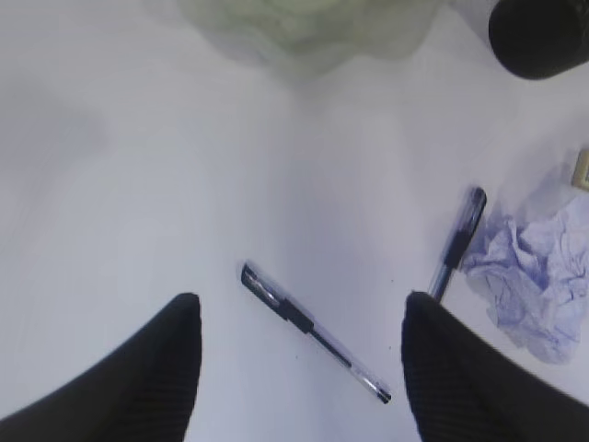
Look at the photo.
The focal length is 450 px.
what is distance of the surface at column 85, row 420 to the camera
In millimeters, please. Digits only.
66
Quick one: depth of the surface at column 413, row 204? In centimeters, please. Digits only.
35.5
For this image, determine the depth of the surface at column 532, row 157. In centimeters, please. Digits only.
37.2
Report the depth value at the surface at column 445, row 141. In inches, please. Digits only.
14.2
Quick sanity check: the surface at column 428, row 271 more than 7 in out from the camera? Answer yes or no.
yes
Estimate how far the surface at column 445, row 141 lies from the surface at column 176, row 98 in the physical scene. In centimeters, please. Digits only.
20.9
